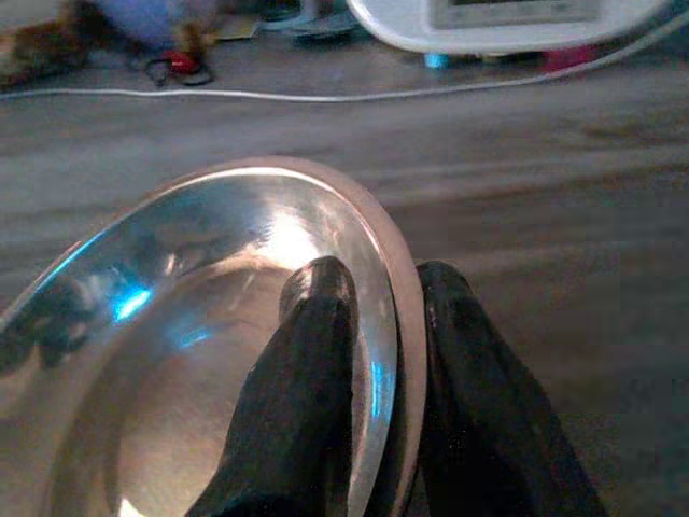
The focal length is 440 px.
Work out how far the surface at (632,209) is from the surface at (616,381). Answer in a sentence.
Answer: The direct distance between the surface at (632,209) and the surface at (616,381) works out to 0.085 meters.
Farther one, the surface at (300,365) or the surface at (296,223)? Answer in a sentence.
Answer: Depth comparison of the surface at (300,365) and the surface at (296,223): the farther is the surface at (296,223).
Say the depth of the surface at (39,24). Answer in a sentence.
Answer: The distance between the camera and the surface at (39,24) comes out to 0.397 meters.
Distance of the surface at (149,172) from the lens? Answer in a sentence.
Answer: The z-distance from the camera to the surface at (149,172) is 0.236 meters.
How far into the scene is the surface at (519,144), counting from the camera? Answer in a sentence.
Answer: The range from the camera to the surface at (519,144) is 0.221 meters.
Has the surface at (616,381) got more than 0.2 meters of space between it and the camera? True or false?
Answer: False.
